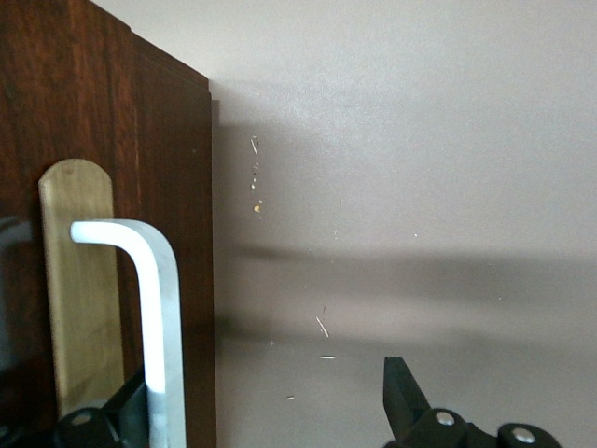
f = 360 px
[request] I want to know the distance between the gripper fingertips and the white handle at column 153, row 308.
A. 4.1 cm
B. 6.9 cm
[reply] B. 6.9 cm
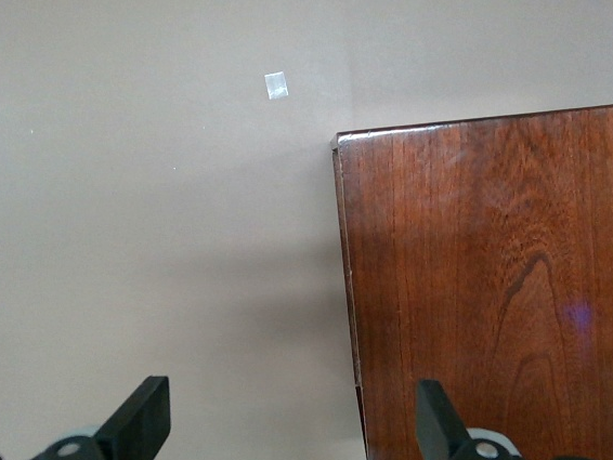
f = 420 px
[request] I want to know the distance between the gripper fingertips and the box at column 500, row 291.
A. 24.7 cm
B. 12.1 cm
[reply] A. 24.7 cm
